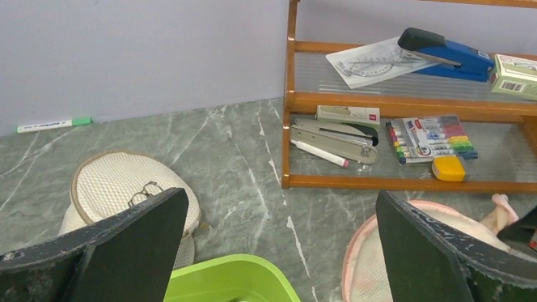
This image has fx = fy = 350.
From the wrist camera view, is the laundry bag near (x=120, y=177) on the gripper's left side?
Yes
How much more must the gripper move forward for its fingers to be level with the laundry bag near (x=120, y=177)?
0.172 m
